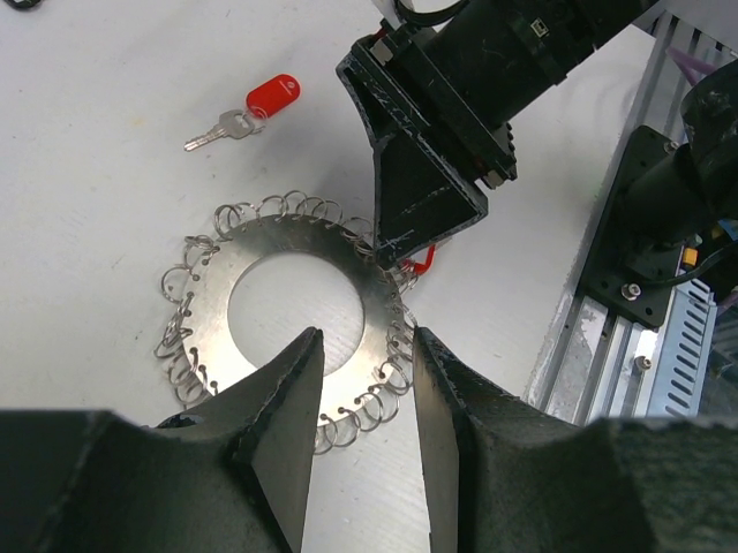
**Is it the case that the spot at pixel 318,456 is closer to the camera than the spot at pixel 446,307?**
yes

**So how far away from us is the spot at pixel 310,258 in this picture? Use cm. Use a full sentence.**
Looking through the camera, the spot at pixel 310,258 is about 30.7 cm away.

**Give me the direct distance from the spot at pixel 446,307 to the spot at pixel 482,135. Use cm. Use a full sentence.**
The spot at pixel 446,307 and the spot at pixel 482,135 sit about 13.6 cm from each other.

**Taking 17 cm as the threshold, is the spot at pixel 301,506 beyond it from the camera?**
no

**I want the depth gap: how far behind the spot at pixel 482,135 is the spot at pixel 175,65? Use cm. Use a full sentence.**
Taking the spot at pixel 482,135 as the reference, the spot at pixel 175,65 is farther away by 13.2 cm.

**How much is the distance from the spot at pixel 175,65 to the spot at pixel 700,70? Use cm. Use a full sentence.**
Between the spot at pixel 175,65 and the spot at pixel 700,70, the distance is 53.8 cm.

